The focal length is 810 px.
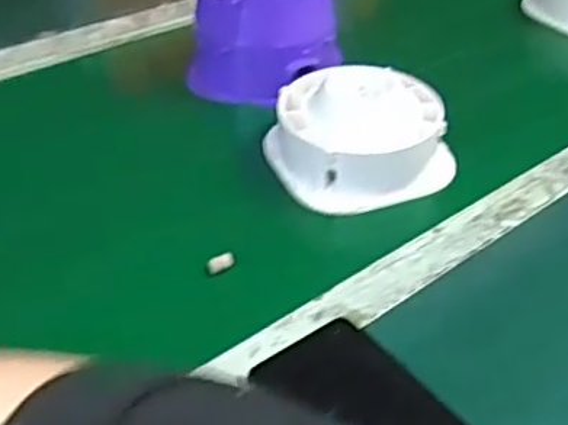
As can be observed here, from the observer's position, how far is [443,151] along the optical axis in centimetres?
63.7

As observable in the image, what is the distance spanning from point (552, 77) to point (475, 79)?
90 mm

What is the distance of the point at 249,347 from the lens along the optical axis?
49.9 cm

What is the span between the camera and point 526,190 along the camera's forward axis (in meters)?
0.610

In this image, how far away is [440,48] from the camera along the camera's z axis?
945 mm

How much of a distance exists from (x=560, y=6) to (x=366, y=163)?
0.386 meters

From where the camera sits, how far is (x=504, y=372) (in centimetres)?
52.7

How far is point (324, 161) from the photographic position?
0.601 meters

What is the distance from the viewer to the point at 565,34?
85.2cm

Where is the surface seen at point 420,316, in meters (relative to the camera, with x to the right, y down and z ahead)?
(0.095, 0.073, 0.558)

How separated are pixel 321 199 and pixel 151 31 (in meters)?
0.304

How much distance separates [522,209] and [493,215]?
2.6cm

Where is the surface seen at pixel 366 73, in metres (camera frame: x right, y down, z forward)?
(0.066, -0.112, 0.641)

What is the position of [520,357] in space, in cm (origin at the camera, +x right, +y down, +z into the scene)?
(16.0, 9.9, 53.6)

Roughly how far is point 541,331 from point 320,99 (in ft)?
0.795

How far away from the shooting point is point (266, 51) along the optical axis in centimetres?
71.9

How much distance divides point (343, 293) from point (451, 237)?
94mm

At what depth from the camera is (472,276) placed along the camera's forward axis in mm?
579

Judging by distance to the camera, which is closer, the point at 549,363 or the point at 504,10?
the point at 549,363
